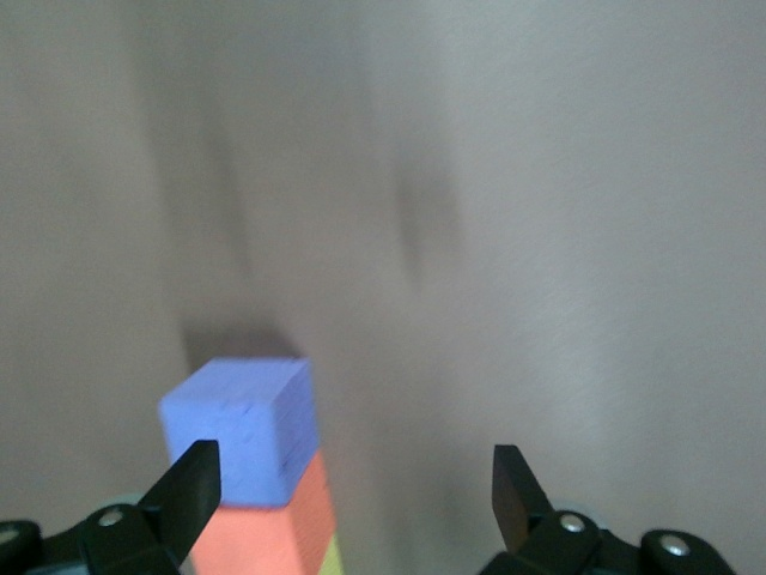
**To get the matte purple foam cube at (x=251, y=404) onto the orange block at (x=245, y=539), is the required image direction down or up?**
down

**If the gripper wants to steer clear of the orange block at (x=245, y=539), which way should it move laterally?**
right

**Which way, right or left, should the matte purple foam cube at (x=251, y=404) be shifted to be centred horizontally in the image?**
right

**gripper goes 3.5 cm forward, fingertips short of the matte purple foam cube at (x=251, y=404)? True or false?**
true

